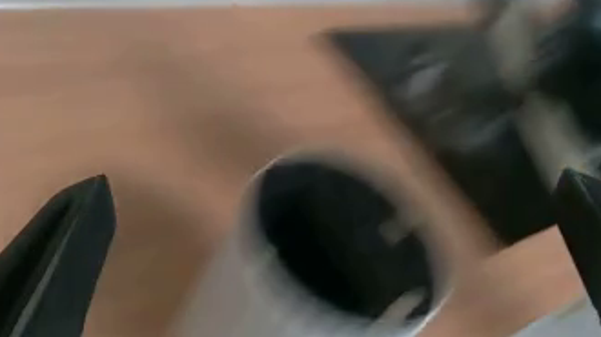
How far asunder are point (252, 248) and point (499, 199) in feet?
1.978

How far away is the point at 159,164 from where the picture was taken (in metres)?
0.629

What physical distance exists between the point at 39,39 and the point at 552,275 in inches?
27.92

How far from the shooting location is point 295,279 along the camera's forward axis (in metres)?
0.352

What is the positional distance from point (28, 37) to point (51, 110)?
0.375 feet

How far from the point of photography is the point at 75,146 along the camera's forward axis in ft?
1.966

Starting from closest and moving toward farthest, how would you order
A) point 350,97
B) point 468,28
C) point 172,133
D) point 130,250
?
point 130,250 → point 172,133 → point 350,97 → point 468,28

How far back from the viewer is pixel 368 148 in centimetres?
80.1

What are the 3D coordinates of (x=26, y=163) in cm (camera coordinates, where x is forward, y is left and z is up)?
(56.1, 26.0, 0.5)

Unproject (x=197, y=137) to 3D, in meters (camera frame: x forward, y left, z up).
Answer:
(0.681, 0.117, 0.034)

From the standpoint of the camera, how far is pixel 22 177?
54.8 centimetres

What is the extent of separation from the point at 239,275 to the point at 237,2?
0.608 metres

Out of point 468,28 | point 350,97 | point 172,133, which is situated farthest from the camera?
point 468,28

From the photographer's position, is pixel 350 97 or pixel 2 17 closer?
pixel 2 17

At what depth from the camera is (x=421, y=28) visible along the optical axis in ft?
3.552

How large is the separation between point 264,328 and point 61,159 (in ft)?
1.088

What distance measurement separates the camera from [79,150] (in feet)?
1.962

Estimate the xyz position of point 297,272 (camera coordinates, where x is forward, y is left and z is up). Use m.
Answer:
(0.359, 0.002, -0.063)

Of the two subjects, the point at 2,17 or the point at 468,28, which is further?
the point at 468,28

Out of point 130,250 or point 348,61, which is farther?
point 348,61

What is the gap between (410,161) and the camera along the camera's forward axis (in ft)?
2.711

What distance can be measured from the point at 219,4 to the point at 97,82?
25.7 cm

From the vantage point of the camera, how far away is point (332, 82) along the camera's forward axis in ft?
2.834
